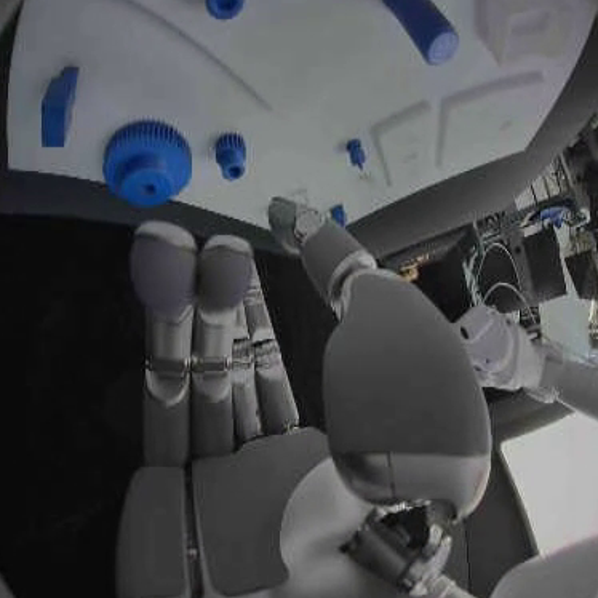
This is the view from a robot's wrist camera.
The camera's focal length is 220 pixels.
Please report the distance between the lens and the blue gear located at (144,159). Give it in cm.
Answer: 10.1
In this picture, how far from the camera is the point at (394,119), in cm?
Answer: 14.3
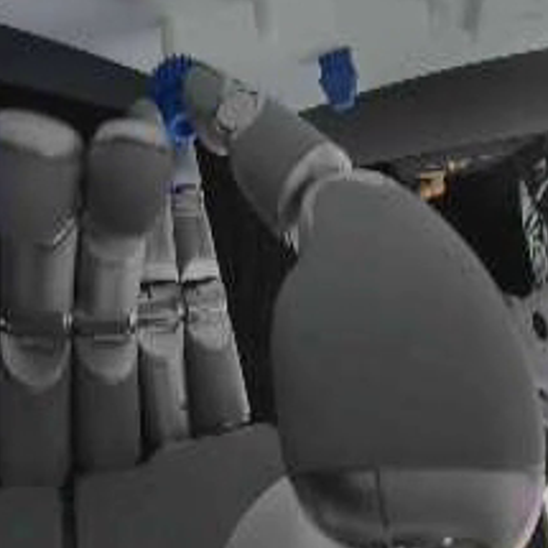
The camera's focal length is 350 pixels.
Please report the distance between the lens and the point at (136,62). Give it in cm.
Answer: 14.8
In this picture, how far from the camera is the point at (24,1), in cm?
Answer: 8.5
